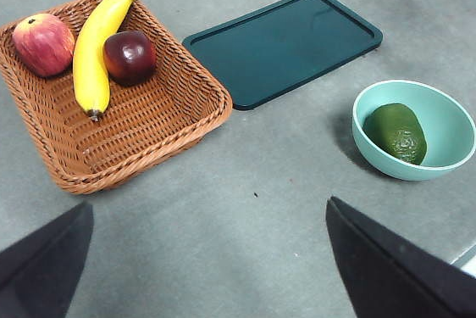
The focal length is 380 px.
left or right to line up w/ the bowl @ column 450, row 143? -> Right, that's it.
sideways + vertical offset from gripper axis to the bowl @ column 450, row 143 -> You'd move 25.6 cm to the right and 10.1 cm down.
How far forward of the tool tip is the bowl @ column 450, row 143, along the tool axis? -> It's 27.5 cm.
